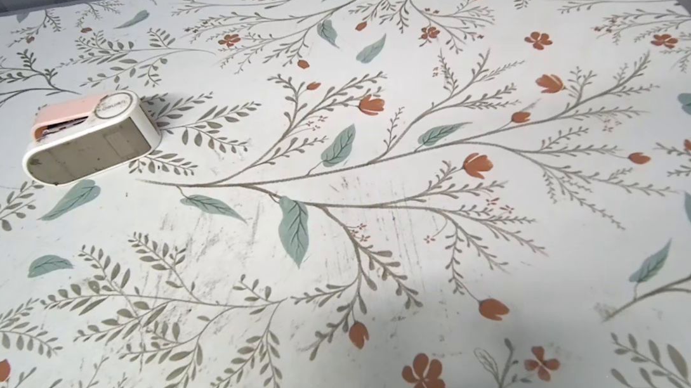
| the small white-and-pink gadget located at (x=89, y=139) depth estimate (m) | 0.228 |
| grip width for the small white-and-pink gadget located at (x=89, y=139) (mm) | 40 |
